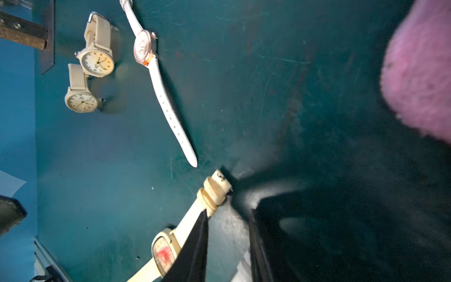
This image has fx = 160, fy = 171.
vector from the fingertips to the slim white-strapped wristwatch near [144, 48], camera axes (x right, y down, z forward), in centimetres?
=> (-7.8, -12.7, 5.7)
